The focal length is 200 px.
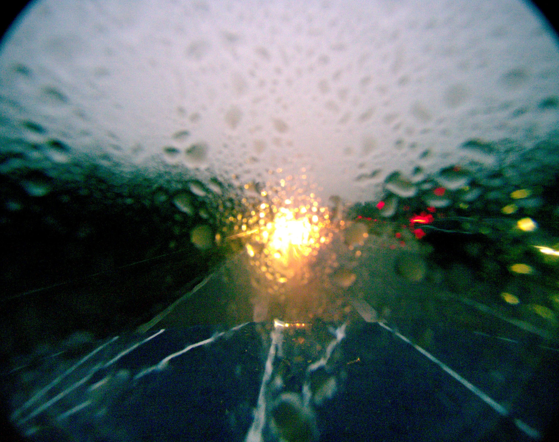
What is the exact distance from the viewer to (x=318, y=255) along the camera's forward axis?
931cm

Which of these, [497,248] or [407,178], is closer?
[497,248]

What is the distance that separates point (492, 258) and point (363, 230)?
55.9 ft

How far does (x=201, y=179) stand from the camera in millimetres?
21162

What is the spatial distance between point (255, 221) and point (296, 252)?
4831cm

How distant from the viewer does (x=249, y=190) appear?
63057 millimetres

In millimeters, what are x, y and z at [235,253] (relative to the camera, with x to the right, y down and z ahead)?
(-2449, 1623, 10590)

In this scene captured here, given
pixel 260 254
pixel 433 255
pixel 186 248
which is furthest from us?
pixel 186 248

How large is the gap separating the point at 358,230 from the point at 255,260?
1913cm

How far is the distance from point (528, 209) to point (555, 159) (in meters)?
13.7

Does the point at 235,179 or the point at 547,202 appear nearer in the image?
the point at 547,202

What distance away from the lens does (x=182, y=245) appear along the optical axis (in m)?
18.7

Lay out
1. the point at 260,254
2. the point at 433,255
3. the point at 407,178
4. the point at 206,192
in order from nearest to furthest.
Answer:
the point at 433,255 < the point at 260,254 < the point at 206,192 < the point at 407,178

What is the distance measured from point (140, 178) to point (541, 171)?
5737 cm

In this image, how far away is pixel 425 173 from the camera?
6688 cm

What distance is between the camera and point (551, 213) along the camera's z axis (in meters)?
29.1

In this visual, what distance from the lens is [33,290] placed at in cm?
741

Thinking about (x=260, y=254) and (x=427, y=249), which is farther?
(x=260, y=254)

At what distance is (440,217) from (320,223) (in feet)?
87.1

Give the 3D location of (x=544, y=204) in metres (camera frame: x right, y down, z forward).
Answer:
(38.19, -2.64, 28.46)

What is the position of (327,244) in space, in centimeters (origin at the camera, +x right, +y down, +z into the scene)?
(313, 143, 1304)

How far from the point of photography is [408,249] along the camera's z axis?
9.27m

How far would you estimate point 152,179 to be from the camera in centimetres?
1880
